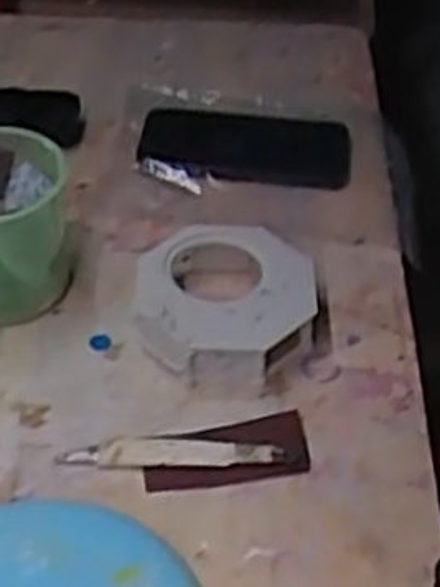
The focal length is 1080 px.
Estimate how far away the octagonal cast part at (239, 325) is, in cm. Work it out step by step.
Endpoints: (132, 309), (319, 309)
Actual size ≈ 12.6 cm
Size in the image = 319 − 132 = 187 px
Distance from the camera = focal length × actual size / size in the image = 1080 × 12.6 / 187 = 72.8 cm
